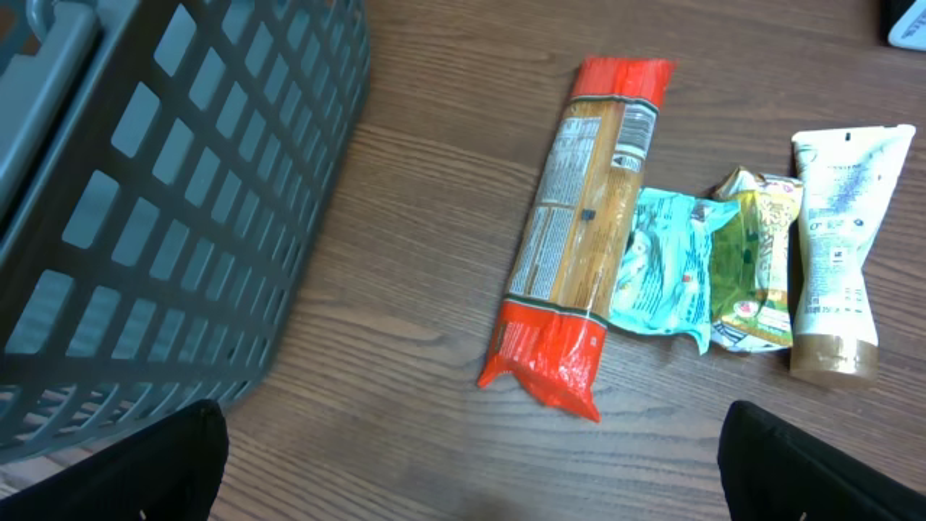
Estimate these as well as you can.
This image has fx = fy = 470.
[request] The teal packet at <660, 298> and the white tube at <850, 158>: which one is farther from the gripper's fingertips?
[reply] white tube
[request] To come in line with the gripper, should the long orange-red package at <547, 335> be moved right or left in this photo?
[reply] left
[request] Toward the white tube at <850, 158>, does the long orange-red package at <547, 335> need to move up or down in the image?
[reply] up
